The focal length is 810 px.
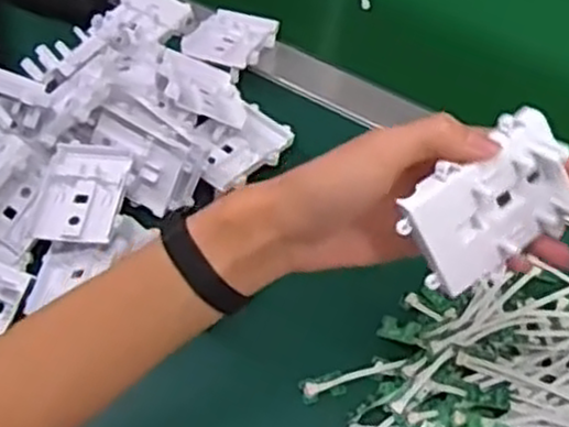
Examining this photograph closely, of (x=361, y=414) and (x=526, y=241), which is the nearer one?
(x=526, y=241)

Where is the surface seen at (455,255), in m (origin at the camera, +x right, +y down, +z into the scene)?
(0.084, 0.021, 0.394)

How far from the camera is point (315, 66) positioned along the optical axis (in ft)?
2.517

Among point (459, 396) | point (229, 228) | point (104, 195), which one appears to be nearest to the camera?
point (229, 228)

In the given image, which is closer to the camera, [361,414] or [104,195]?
[361,414]

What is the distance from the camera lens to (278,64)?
75.0cm

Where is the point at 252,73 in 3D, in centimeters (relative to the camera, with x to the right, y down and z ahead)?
(-2.8, -12.3, 70.7)

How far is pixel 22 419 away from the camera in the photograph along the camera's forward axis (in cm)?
42.8

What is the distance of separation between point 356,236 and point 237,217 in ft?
0.200

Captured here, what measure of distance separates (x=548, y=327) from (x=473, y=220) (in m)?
0.215

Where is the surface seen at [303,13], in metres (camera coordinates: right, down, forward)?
(0.046, -0.495, 2.002)

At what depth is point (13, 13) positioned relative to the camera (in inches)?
30.92

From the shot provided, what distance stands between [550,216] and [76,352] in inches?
10.07

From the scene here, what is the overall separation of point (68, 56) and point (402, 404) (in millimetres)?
379

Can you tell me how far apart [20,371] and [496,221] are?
256mm

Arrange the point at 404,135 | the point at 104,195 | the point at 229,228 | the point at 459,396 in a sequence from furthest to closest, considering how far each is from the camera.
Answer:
the point at 104,195 → the point at 459,396 → the point at 229,228 → the point at 404,135

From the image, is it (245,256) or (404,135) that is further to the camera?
(245,256)

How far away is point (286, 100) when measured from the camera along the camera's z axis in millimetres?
705

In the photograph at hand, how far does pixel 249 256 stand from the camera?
418 mm

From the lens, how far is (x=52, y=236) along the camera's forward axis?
578 mm

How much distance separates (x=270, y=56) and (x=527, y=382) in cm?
37.3

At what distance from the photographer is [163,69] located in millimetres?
654

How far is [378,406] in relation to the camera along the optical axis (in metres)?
0.539
